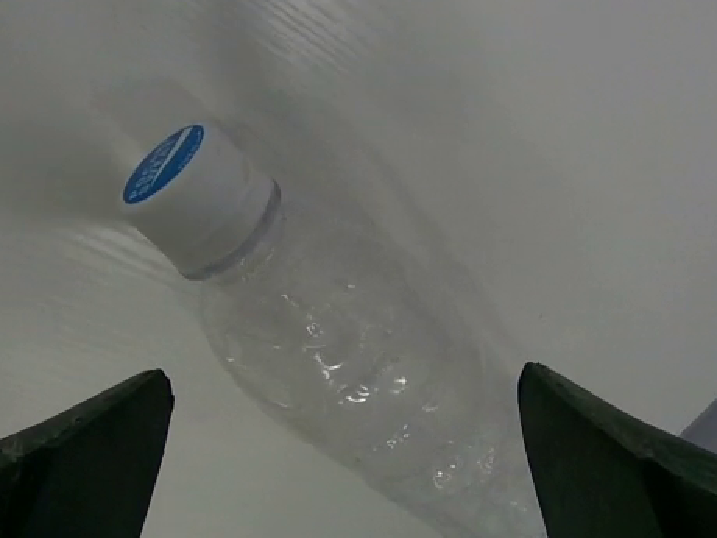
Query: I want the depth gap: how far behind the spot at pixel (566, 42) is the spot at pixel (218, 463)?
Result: The spot at pixel (218, 463) is 4.5 cm farther back.
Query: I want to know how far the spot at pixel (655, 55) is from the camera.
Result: Maybe 21.9 cm.
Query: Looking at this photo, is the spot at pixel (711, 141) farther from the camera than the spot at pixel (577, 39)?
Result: Yes
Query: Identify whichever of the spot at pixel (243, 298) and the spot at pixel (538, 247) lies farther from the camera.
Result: That's the spot at pixel (538, 247).
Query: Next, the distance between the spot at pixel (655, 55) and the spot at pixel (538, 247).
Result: Straight line: 8.0 cm.
